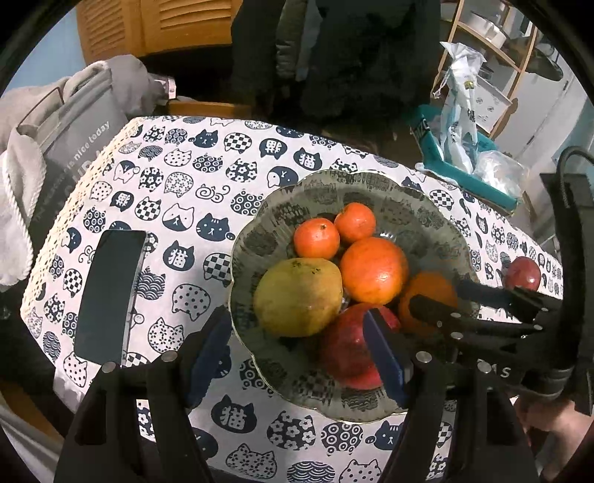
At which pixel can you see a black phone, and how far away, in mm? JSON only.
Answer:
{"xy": [108, 294], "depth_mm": 180}

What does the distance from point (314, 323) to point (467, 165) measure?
21.70 inches

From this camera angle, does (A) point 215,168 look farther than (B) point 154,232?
Yes

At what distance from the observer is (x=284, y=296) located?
0.161 m

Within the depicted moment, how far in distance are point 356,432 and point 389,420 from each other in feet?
0.131

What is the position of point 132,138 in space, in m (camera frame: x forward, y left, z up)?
(0.274, 0.273, 0.188)

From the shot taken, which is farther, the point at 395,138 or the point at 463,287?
the point at 395,138

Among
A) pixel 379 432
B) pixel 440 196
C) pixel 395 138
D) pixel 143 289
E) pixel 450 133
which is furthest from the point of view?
pixel 395 138

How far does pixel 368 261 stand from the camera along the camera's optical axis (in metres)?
0.189

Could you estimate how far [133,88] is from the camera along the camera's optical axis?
1.218 feet

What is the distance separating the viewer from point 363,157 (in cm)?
29.2

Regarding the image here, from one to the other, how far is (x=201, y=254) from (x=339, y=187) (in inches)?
7.25

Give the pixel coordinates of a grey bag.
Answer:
(71, 145)

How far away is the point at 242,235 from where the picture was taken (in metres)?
0.220

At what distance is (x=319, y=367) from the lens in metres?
0.192

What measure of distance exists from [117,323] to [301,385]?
189 millimetres

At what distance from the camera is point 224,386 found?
168 millimetres

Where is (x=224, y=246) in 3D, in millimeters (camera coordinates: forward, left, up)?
(241, 77, 5)

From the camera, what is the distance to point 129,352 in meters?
0.166
